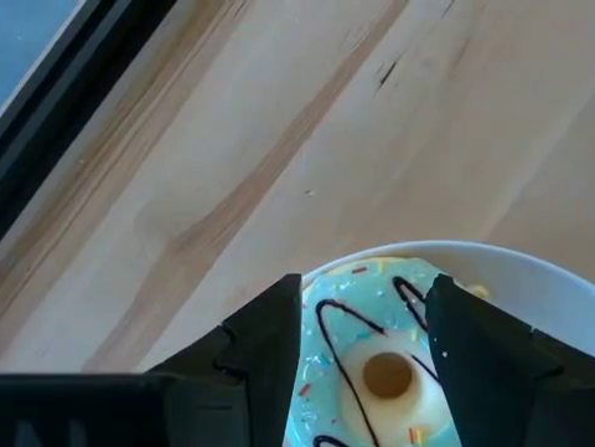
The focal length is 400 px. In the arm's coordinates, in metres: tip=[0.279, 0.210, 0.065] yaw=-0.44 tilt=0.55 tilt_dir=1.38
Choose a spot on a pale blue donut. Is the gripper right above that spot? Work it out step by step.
Pale blue donut: pixel (371, 371)
Spot straight below the gripper: (371, 297)
Error right in the picture: about 0.000 m
Error up in the picture: about -0.020 m
Picture right, in the arm's axes = (cos(yaw), sin(yaw)) = (cos(-0.44), sin(-0.44)) = (0.905, -0.426)
Picture up, in the arm's axes = (-sin(yaw), cos(yaw)) = (0.426, 0.905)
Move = error right * picture right + error up * picture up = 0.000 * (0.905, -0.426) + (-0.020) * (0.426, 0.905) = (-0.009, -0.018) m
Target = tip + move = (0.279, 0.210) + (-0.009, -0.018) = (0.270, 0.192) m
Distance to move = sqrt((-0.009)^2 + (-0.018)^2) = 0.02012 m
Lined up (within 0.02 m)? 0.02012 >= 0.02, so no
